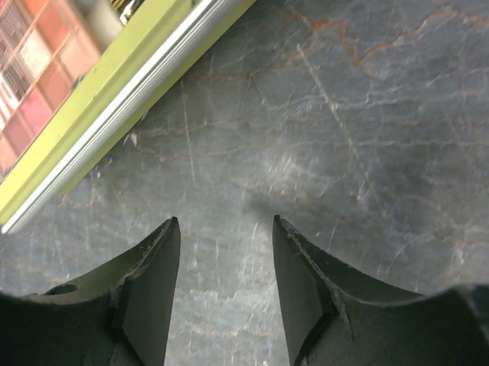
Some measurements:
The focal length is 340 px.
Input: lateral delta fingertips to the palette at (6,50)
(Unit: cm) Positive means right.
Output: -10.9
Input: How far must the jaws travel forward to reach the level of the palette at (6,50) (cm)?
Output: 7.6
